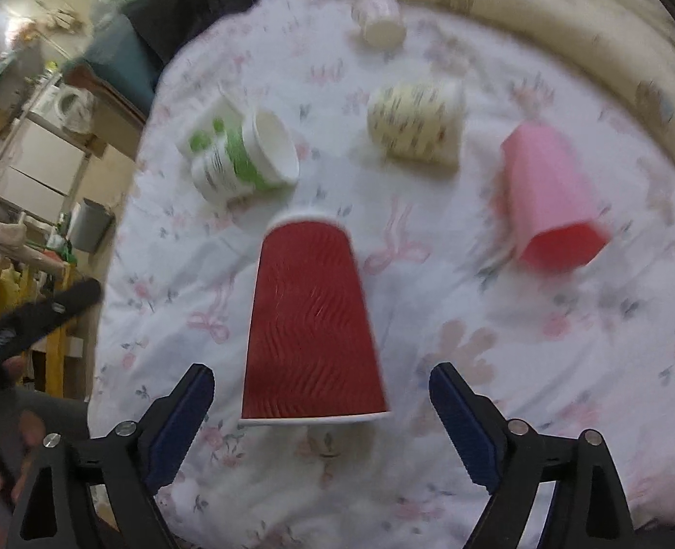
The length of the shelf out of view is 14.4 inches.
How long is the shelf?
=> 14.4 inches
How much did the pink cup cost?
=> I can't tell its price from the photo.
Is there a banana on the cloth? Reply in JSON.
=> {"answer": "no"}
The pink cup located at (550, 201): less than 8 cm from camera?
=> no
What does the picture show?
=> Several paper cups lie scattered on a floral cloth, with a black gripper reaching in from the bottom edge.
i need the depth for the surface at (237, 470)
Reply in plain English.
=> 18.6 cm.
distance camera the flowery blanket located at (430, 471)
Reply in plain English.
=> 15.2 cm or so.
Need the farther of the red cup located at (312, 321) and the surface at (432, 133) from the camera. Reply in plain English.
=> The surface at (432, 133) is further away.
